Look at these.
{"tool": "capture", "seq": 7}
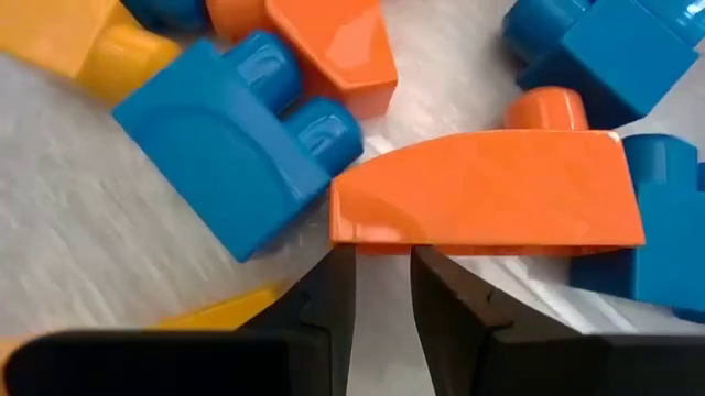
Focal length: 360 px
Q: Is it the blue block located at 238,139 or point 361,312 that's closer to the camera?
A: blue block located at 238,139
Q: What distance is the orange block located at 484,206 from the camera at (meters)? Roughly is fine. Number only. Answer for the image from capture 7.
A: 0.10
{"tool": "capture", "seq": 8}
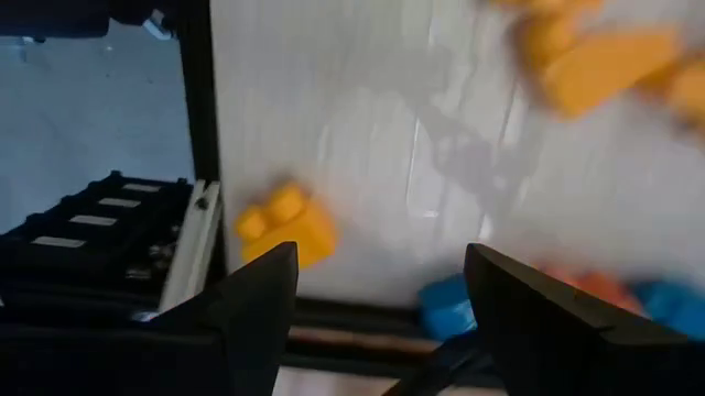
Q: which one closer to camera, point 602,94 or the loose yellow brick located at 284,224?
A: point 602,94
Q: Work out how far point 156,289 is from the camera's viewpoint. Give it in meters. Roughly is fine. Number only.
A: 0.31
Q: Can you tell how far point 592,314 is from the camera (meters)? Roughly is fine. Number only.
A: 0.06
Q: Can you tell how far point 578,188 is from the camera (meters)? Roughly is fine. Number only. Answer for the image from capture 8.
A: 0.26
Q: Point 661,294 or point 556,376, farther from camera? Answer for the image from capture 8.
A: point 661,294
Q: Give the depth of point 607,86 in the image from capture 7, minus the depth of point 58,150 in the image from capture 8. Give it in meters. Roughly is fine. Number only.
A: -0.99
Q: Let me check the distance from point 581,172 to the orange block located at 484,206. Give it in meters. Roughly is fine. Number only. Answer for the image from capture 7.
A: 0.03
